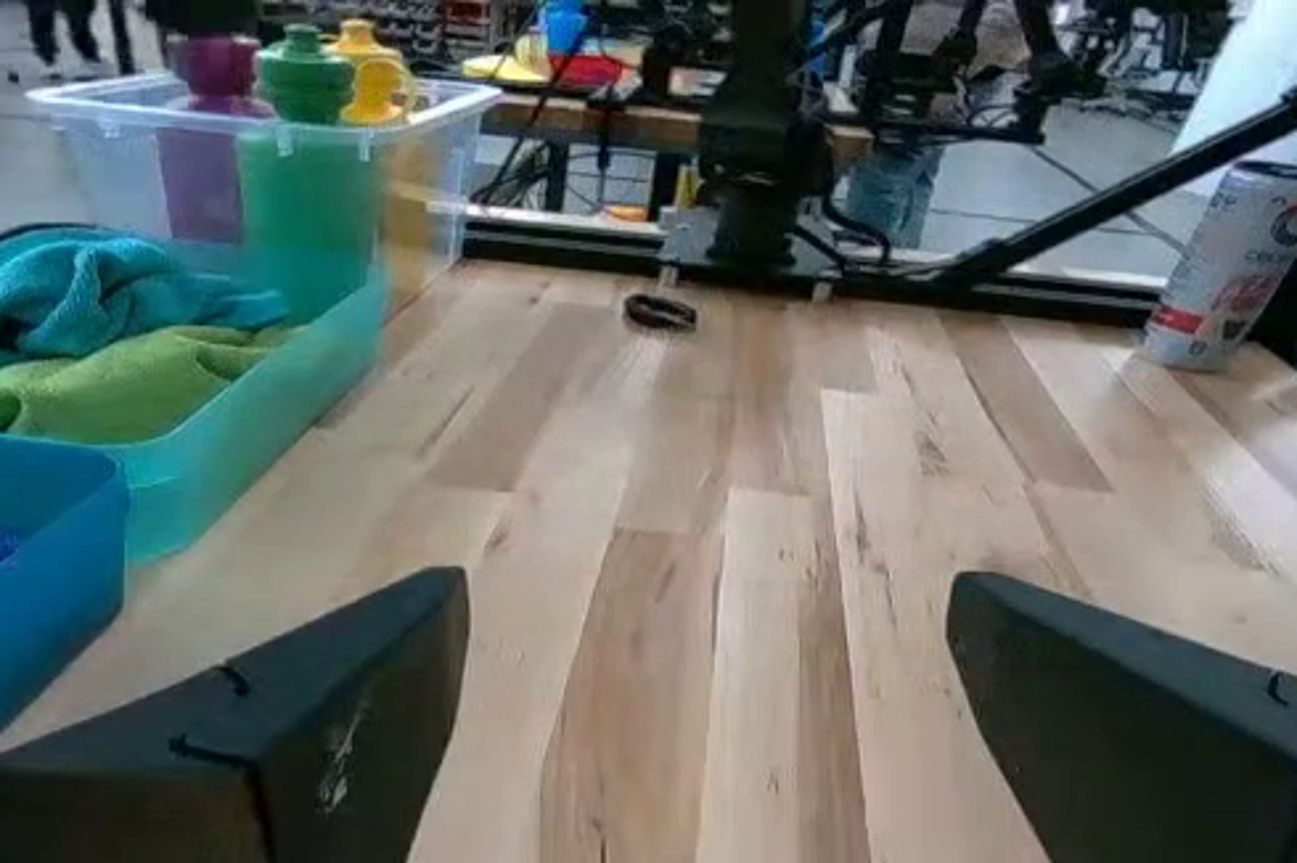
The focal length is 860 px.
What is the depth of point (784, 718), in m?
0.330
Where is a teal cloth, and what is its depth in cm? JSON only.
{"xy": [59, 279], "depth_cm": 45.3}
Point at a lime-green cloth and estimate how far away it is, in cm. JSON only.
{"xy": [56, 385], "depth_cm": 39.6}
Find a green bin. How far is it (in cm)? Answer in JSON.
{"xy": [199, 483], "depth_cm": 37.9}
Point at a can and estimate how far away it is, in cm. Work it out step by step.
Location: (1234, 266)
Edge pixels: (1188, 239), (1277, 287)
Size in pixels = √((1277 − 1188)² + (287 − 239)²) = 101 px
True size ≈ 7.8 cm
Distance from the camera = focal length × true size / size in pixels = 860 × 7.8 / 101 = 66.4 cm
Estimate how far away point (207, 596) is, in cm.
35.9
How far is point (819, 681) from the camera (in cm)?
34.9
